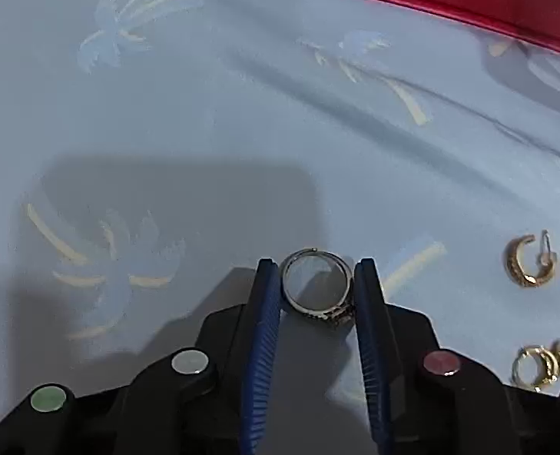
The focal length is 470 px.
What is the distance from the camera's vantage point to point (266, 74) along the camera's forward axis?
15.8 centimetres

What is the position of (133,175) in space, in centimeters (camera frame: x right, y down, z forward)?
(-4.6, -1.5, 14.2)

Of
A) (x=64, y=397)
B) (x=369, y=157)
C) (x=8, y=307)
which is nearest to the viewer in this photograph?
(x=64, y=397)

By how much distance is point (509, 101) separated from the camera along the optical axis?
165 mm

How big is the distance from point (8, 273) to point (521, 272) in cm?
15.9

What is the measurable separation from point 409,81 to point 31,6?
159 mm

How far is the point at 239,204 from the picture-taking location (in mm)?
141

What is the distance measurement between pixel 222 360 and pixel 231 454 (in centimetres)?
2.0

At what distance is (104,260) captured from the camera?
0.431ft

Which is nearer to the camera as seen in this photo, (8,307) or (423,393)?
(423,393)

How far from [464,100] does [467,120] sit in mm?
11

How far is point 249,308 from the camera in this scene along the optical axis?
0.338 feet

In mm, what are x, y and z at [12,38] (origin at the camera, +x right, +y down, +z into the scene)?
(-109, -70, 156)

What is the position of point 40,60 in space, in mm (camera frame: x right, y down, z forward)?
(-92, -59, 154)

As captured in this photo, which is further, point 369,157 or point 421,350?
point 369,157

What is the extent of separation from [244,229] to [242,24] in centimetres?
8.1

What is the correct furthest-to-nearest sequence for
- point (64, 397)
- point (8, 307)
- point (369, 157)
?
point (369, 157) → point (8, 307) → point (64, 397)

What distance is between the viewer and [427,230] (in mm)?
143

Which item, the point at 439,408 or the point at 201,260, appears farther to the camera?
the point at 201,260

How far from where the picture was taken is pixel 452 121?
0.156 metres

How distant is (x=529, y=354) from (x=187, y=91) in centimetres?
14.1

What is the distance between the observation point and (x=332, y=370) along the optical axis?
0.126 m

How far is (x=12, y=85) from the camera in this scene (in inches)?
5.87
